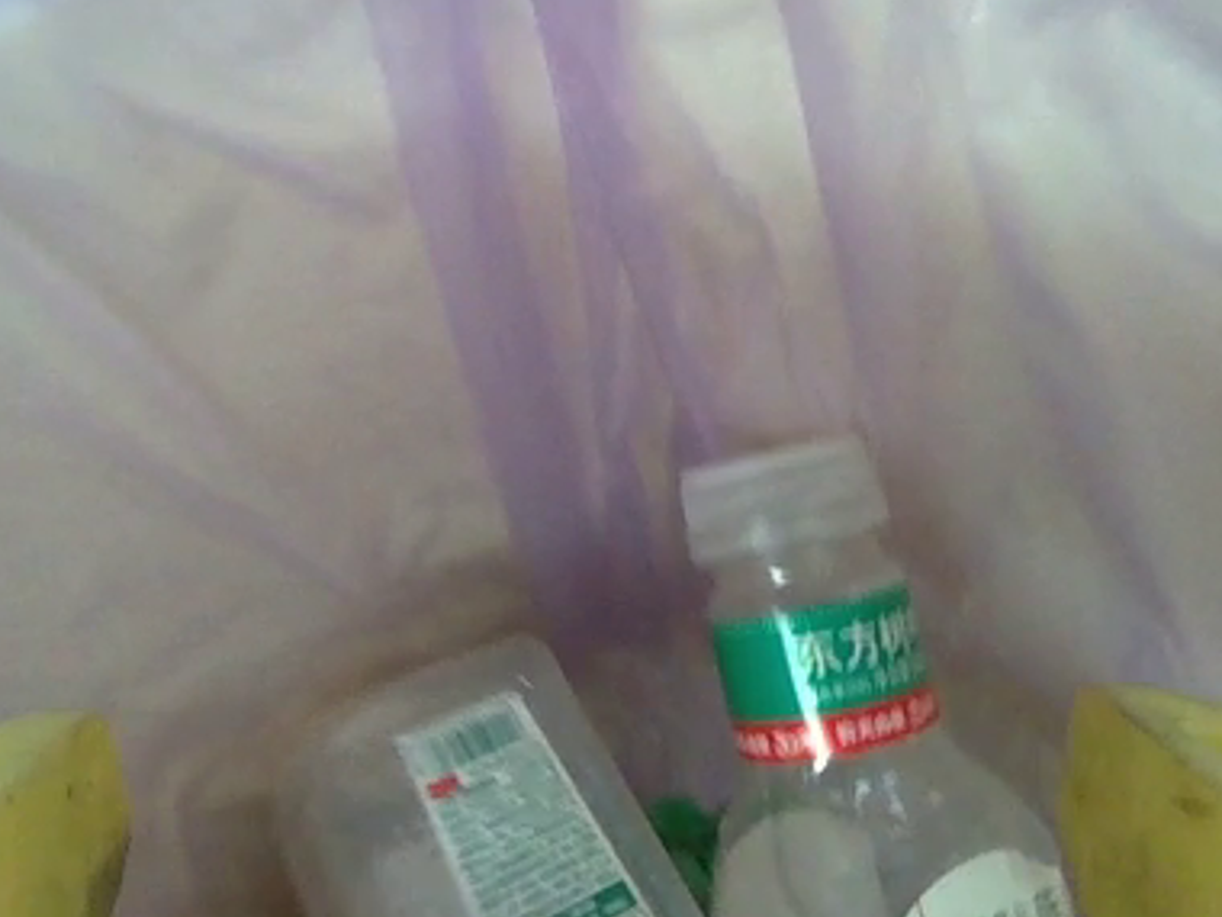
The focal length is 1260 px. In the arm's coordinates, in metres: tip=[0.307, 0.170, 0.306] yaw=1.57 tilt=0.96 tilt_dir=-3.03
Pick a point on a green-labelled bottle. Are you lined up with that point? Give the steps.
Green-labelled bottle: at (834, 690)
Spot straight below the gripper: (741, 893)
Gap right in the image ≈ 0.022 m
Gap up in the image ≈ 0.035 m
Image right, in the arm's axes = (cos(yaw), sin(yaw)) = (cos(1.57), sin(1.57)) = (0.001, 1.000)
Image up, in the arm's axes = (-sin(yaw), cos(yaw)) = (-1.000, 0.001)
Move = gap right * image right + gap up * image up = 0.022 * (0.001, 1.000) + 0.035 * (-1.000, 0.001) = (-0.035, 0.022) m
New position = tip + move = (0.307, 0.170) + (-0.035, 0.022) = (0.272, 0.192) m
Distance to move = sqrt((-0.035)^2 + 0.022^2) = 0.041 m
Lined up (within 0.02 m)? 0.041 >= 0.02, so no
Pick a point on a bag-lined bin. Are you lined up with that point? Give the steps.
Bag-lined bin: at (593, 143)
Spot straight below the gripper: (741, 893)
Gap right in the image ≈ -0.005 m
Gap up in the image ≈ 0.093 m
Image right, in the arm's axes = (cos(yaw), sin(yaw)) = (cos(1.57), sin(1.57)) = (0.001, 1.000)
Image up, in the arm's axes = (-sin(yaw), cos(yaw)) = (-1.000, 0.001)
Move = gap right * image right + gap up * image up = -0.005 * (0.001, 1.000) + 0.093 * (-1.000, 0.001) = (-0.093, -0.005) m
New position = tip + move = (0.307, 0.170) + (-0.093, -0.005) = (0.214, 0.165) m
Distance to move = sqrt((-0.093)^2 + (-0.005)^2) = 0.093 m
Lined up (within 0.02 m)? 0.093 >= 0.02, so no
